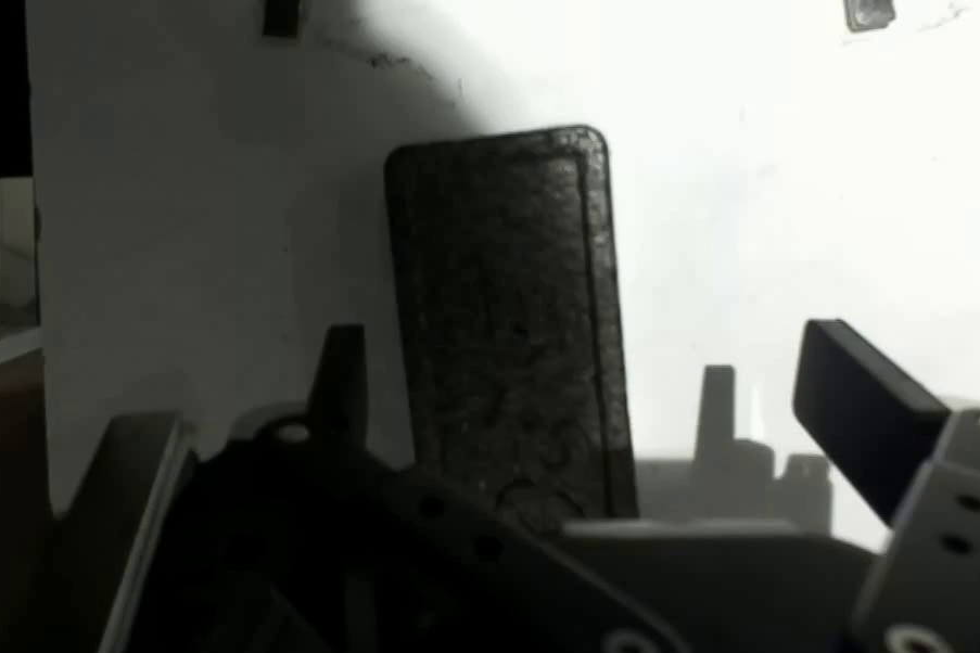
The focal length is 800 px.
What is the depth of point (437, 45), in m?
0.202
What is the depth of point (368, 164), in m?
0.207
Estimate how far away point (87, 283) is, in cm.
22.0
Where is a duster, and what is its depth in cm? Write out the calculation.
Location: (504, 281)
Edge pixels: (402, 345), (621, 325)
Span in the image = sqrt((621 - 402)**2 + (345 - 325)**2) = 220 px
Physical span ~ 5.2 cm
Depth = focal length * physical span / span in the image = 800 * 5.2 / 220 = 18.9 cm
